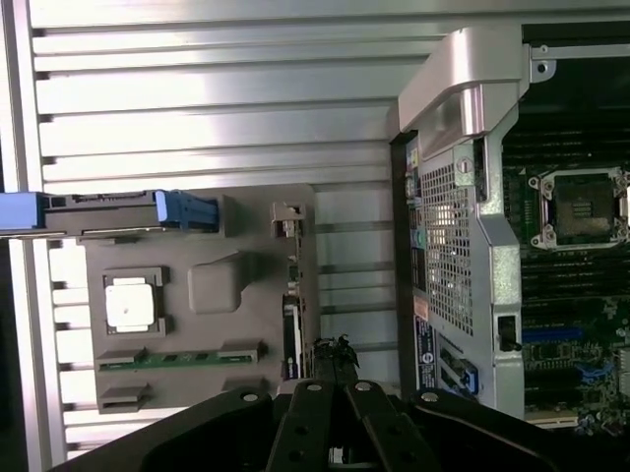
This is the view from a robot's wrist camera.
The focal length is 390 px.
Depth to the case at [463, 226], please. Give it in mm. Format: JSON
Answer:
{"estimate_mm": 245}
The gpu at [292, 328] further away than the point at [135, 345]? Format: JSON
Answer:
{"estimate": false}
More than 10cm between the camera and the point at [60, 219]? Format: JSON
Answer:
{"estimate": true}
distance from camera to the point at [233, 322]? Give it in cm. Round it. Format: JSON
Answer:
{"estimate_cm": 37}
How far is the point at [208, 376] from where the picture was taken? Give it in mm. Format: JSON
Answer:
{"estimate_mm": 368}
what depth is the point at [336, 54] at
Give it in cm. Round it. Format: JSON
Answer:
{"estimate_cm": 37}
